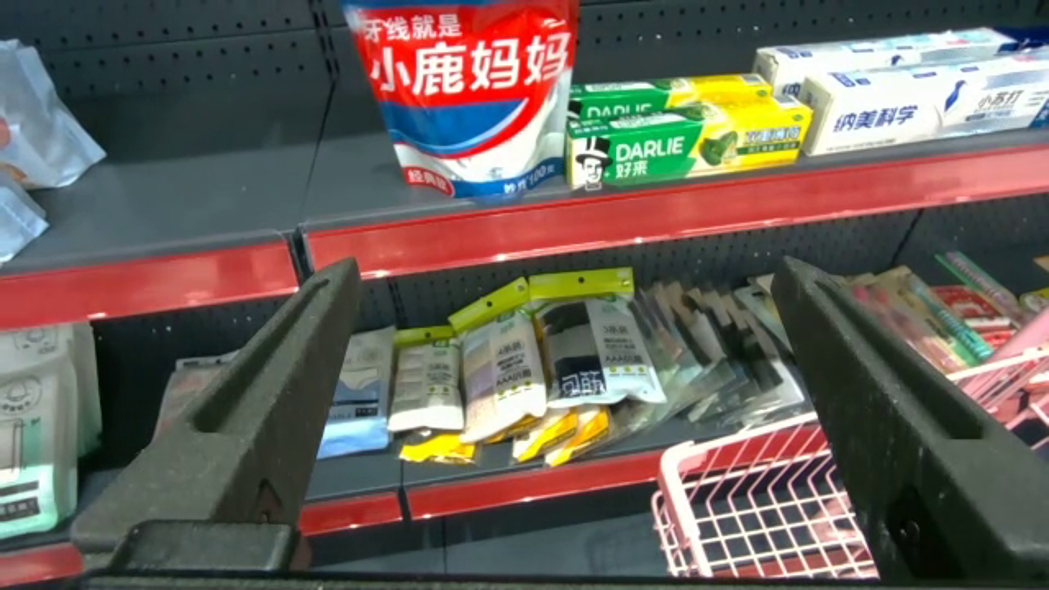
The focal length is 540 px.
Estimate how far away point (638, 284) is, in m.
0.887
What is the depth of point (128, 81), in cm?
58.6
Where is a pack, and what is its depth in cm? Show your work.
Location: (467, 59)
Endpoints: (377, 98), (567, 98)
Apparent span = 567 − 377 = 190 px
Actual span ≈ 13.1 cm
Depth = focal length × actual span / apparent span = 540 × 13.1 / 190 = 37.2 cm
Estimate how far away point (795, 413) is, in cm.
76.4
